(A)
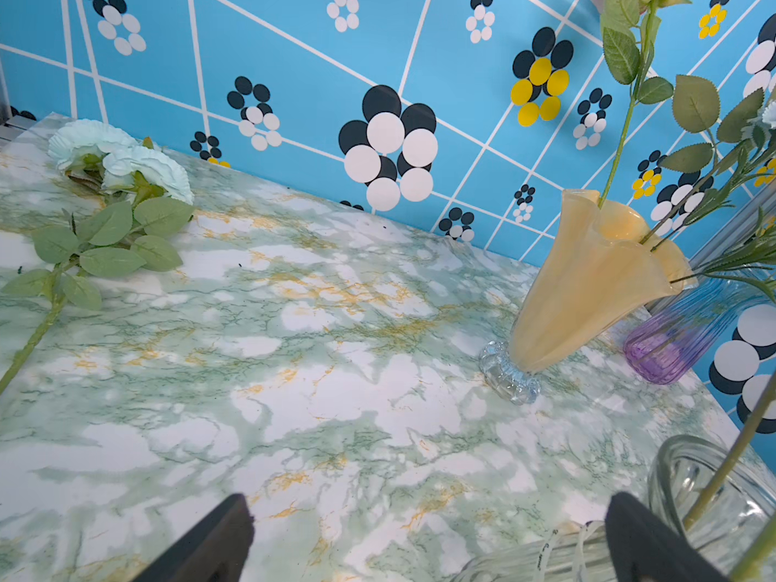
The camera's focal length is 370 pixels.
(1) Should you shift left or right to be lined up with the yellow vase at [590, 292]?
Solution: Right
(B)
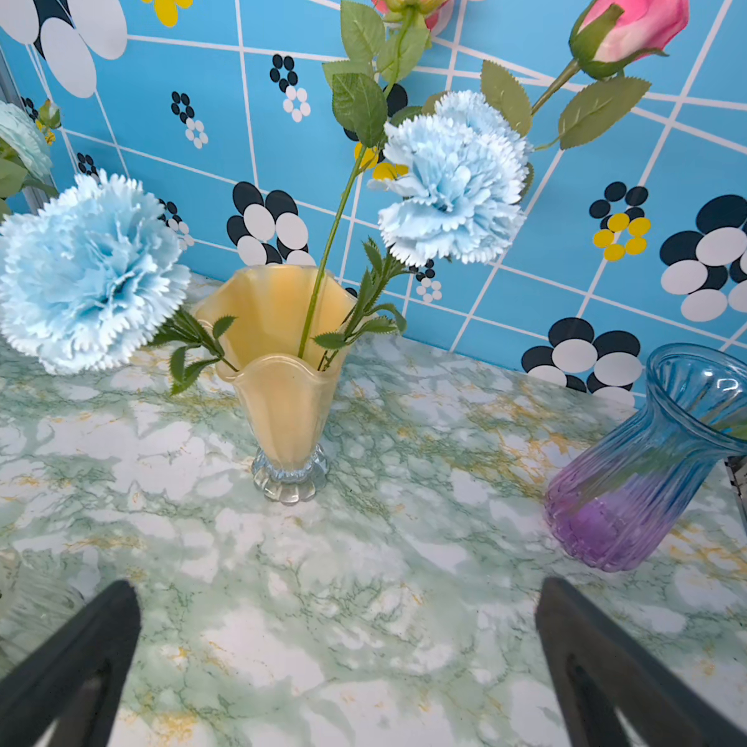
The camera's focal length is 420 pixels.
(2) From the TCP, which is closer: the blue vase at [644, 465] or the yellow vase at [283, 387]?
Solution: The yellow vase
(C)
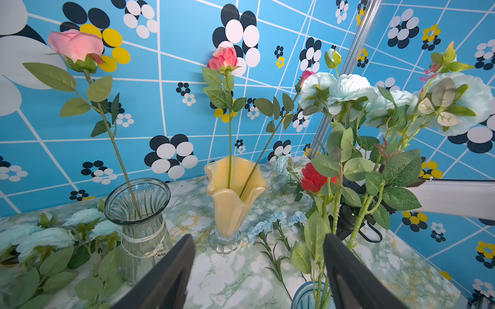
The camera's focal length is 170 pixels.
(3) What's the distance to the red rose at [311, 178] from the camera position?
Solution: Roughly 31.8 cm
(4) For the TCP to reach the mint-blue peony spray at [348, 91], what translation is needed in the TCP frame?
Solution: Right: 13.5 cm, up: 4.0 cm, forward: 19.5 cm
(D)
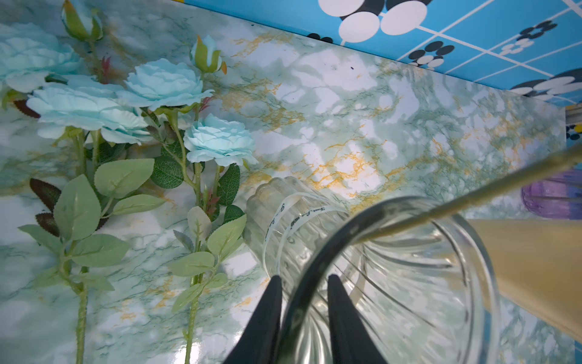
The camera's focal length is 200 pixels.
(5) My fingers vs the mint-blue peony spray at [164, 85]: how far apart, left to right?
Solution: Left: 11.3 cm
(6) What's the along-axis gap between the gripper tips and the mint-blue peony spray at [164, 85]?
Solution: Roughly 11.8 cm
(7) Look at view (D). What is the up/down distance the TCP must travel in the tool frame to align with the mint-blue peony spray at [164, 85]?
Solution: Up: 7.2 cm
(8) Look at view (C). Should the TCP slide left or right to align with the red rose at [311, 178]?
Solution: Right
